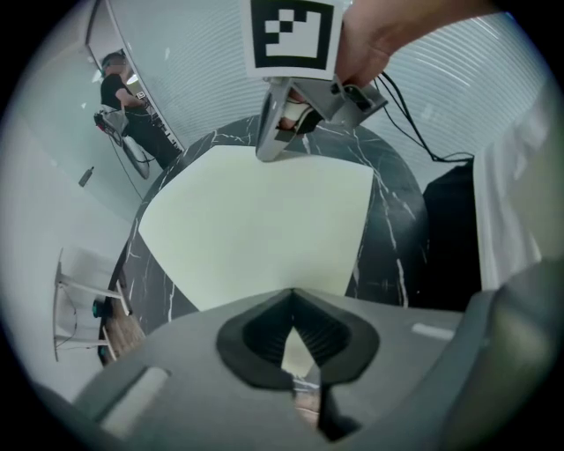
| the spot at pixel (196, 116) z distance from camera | 594mm |
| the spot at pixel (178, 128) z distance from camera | 702mm |
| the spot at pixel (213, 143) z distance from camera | 401mm |
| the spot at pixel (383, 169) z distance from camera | 235mm |
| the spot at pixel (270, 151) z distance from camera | 161mm |
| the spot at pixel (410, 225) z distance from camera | 173mm |
